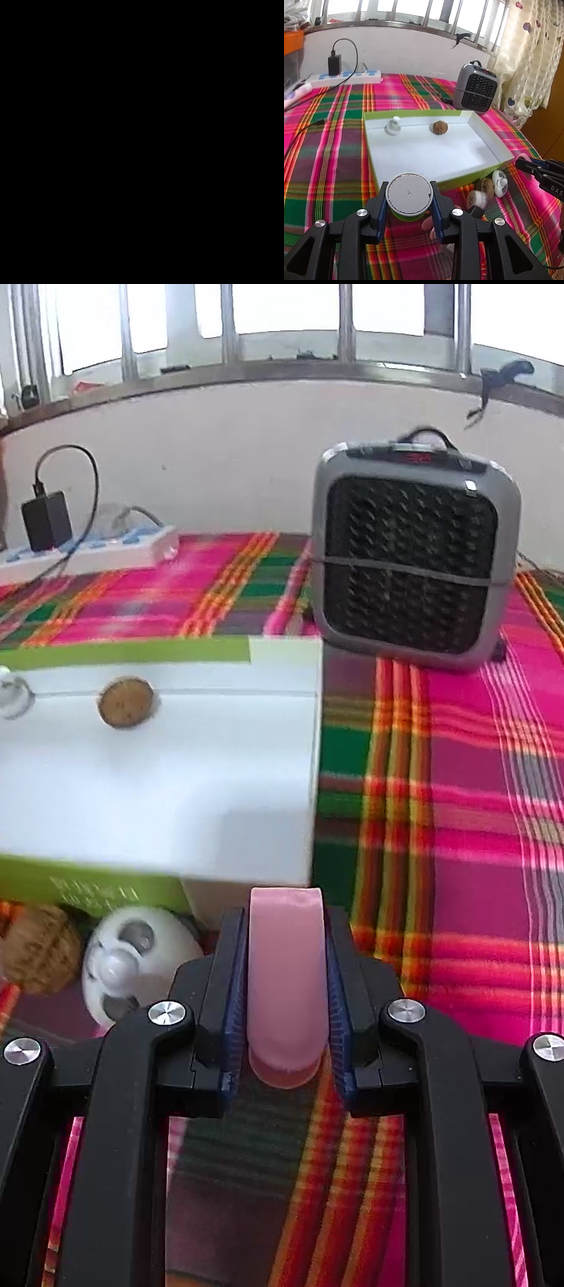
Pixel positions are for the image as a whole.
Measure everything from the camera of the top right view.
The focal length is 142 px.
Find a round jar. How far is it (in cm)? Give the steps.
Pixel: (408, 196)
Opposite edges: (386, 198), (433, 192)
Apparent span = √((433 − 386)² + (198 − 192)²) = 47 px
True span ≈ 3.4 cm
Distance from the camera = focal length × true span ÷ apparent span = 142 × 3.4 ÷ 47 = 10.3 cm
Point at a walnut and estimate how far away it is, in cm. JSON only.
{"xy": [440, 129], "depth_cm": 25.1}
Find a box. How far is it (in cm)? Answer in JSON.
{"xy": [432, 154], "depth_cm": 22.8}
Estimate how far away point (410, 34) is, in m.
0.440
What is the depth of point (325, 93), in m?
0.324
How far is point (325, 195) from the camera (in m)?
0.150
